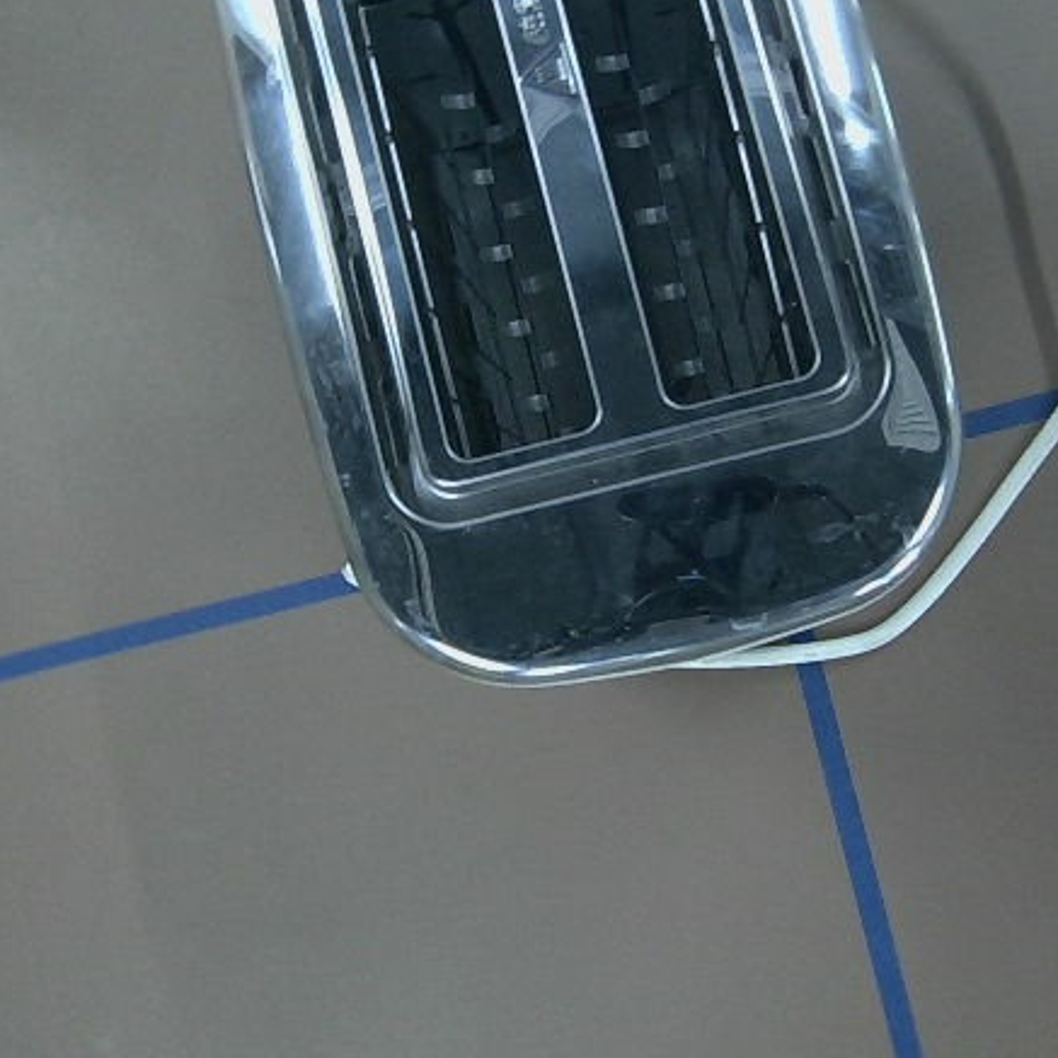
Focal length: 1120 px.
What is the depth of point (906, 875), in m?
0.428
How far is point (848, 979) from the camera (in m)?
0.426
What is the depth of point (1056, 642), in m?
0.429
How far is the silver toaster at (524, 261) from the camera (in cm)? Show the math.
Actual size ~ 15.2 cm
Opposite edges: (285, 315), (904, 177)
Size in pixels = sqrt((904 - 285)**2 + (315 - 177)**2) = 634 px
Depth = focal length * actual size / size in pixels = 1120 * 15.2 / 634 = 26.9 cm
